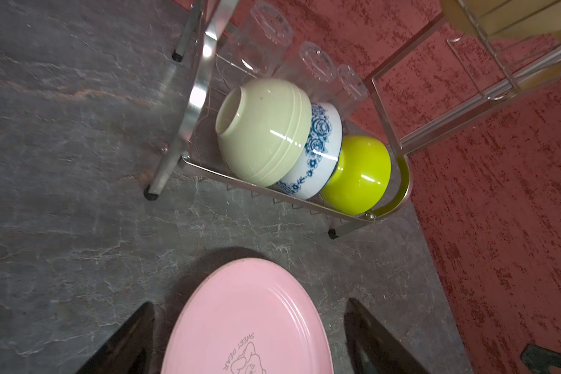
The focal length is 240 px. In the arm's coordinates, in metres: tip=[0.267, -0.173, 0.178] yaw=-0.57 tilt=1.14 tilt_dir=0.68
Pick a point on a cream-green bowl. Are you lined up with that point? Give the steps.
Cream-green bowl: pixel (263, 122)
Where the gripper would land, going straight down: (137, 332)
Offset right in the picture: about 0.044 m
Offset up in the picture: about 0.153 m
Picture right, in the arm's axes = (cos(yaw), sin(yaw)) = (cos(-0.57), sin(-0.57)) = (0.842, -0.540)
Picture up, in the arm's axes = (-sin(yaw), cos(yaw)) = (0.540, 0.842)
Move = offset right * picture right + offset up * picture up = 0.044 * (0.842, -0.540) + 0.153 * (0.540, 0.842) = (0.120, 0.105) m
Goal = tip + move = (0.267, -0.173) + (0.120, 0.105) = (0.387, -0.068) m
Distance to move = sqrt(0.120^2 + 0.105^2) = 0.159 m
Lined up (within 0.02 m)? 0.159 >= 0.02, so no
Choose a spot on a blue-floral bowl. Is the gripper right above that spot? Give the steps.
Blue-floral bowl: pixel (306, 180)
Where the gripper would land, going straight down: (137, 332)
Offset right in the picture: about 0.120 m
Offset up in the picture: about 0.132 m
Picture right, in the arm's axes = (cos(yaw), sin(yaw)) = (cos(-0.57), sin(-0.57)) = (0.842, -0.540)
Picture up, in the arm's axes = (-sin(yaw), cos(yaw)) = (0.540, 0.842)
Move = offset right * picture right + offset up * picture up = 0.120 * (0.842, -0.540) + 0.132 * (0.540, 0.842) = (0.172, 0.046) m
Goal = tip + move = (0.267, -0.173) + (0.172, 0.046) = (0.439, -0.127) m
Distance to move = sqrt(0.172^2 + 0.046^2) = 0.178 m
Lined up (within 0.02 m)? 0.178 >= 0.02, so no
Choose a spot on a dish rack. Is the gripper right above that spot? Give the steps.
Dish rack: pixel (204, 95)
Where the gripper would land, going straight down: (137, 332)
Offset right in the picture: about -0.019 m, after correcting for the viewing angle (in raw pixels, the point is right of the landing spot)
Offset up in the picture: about 0.139 m
Picture right, in the arm's axes = (cos(yaw), sin(yaw)) = (cos(-0.57), sin(-0.57)) = (0.842, -0.540)
Picture up, in the arm's axes = (-sin(yaw), cos(yaw)) = (0.540, 0.842)
Move = offset right * picture right + offset up * picture up = -0.019 * (0.842, -0.540) + 0.139 * (0.540, 0.842) = (0.059, 0.127) m
Goal = tip + move = (0.267, -0.173) + (0.059, 0.127) = (0.326, -0.046) m
Distance to move = sqrt(0.059^2 + 0.127^2) = 0.140 m
Lined up (within 0.02 m)? 0.140 >= 0.02, so no
